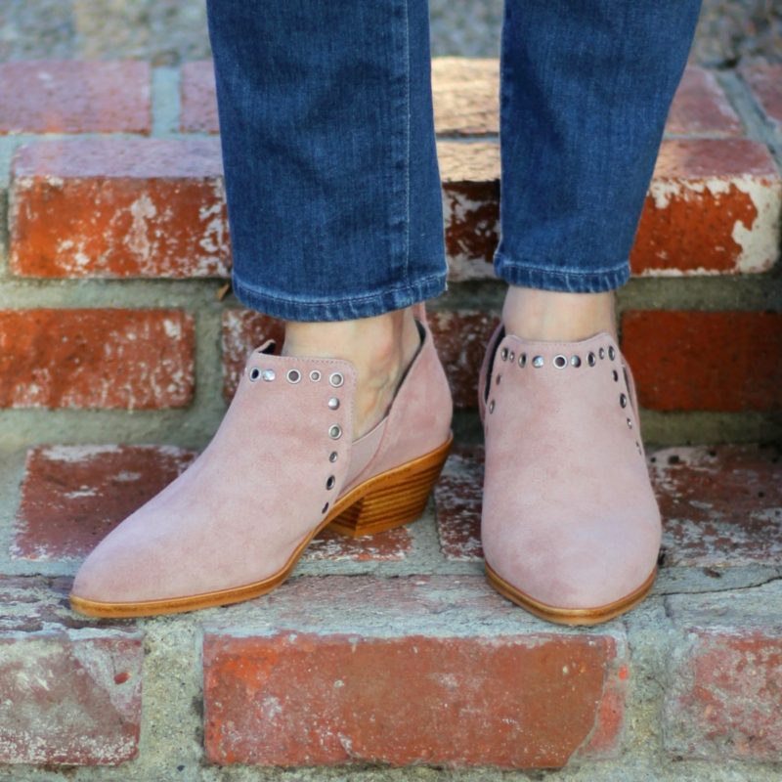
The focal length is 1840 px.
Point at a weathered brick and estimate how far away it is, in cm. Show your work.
Location: (406, 679)
Opposite edges: (206, 673), (623, 685)
Apparent size = √((623 − 206)² + (685 − 673)²) = 417 px
Real size ≈ 20.4 cm
Distance from the camera = focal length × real size ÷ apparent size = 1840 × 20.4 ÷ 417 = 90.0 cm
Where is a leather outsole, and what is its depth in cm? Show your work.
Location: (345, 518)
Opposite edges: (78, 612), (451, 445)
Apparent size = √((451 − 78)² + (612 − 445)²) = 409 px
Real size ≈ 21.7 cm
Distance from the camera = focal length × real size ÷ apparent size = 1840 × 21.7 ÷ 409 = 97.6 cm
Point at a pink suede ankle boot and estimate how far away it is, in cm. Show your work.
Location: (273, 487)
Opposite edges: (76, 610), (446, 381)
Apparent size = √((446 − 76)² + (610 − 381)²) = 435 px
Real size ≈ 21.8 cm
Distance from the camera = focal length × real size ÷ apparent size = 1840 × 21.8 ÷ 435 = 92.2 cm
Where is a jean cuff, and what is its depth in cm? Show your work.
Location: (339, 305)
Opposite edges: (245, 305), (445, 289)
Apparent size = √((445 − 245)² + (305 − 289)²) = 201 px
Real size ≈ 9.8 cm
Distance from the camera = focal length × real size ÷ apparent size = 1840 × 9.8 ÷ 201 = 89.7 cm
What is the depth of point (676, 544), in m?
0.98
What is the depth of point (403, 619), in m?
0.91
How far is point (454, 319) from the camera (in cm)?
109.3
